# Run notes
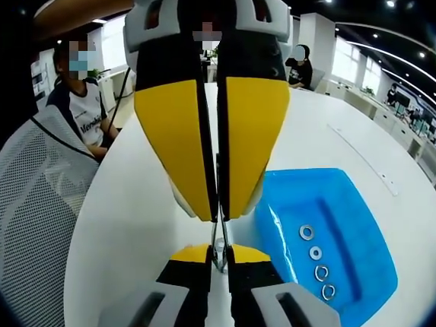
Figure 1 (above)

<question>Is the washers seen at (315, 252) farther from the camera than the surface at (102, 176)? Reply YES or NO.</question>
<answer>NO</answer>
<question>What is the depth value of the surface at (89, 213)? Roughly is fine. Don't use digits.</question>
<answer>Sixteen centimetres</answer>
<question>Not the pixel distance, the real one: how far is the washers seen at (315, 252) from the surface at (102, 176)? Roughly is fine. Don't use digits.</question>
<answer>Thirty-two centimetres</answer>
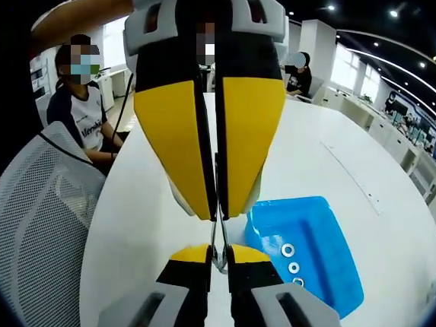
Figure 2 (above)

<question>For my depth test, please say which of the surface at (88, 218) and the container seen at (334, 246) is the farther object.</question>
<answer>The surface at (88, 218)</answer>
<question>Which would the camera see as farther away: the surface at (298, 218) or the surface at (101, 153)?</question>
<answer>The surface at (101, 153)</answer>
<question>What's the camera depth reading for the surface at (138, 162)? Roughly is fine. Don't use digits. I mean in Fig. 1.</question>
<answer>Twenty-four centimetres</answer>
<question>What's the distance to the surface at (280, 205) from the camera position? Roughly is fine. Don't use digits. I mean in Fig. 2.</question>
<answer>Eighteen centimetres</answer>
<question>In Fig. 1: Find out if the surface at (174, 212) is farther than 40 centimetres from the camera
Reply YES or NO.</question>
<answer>NO</answer>
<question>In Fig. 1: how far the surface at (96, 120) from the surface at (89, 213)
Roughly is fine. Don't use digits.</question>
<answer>Sixty-eight centimetres</answer>
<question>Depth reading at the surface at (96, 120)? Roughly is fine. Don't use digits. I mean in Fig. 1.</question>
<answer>Sixty-one centimetres</answer>
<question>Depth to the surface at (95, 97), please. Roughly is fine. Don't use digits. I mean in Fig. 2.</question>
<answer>Fifty-nine centimetres</answer>
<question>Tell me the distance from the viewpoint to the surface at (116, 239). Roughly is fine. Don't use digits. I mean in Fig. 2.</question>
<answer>Eighteen centimetres</answer>
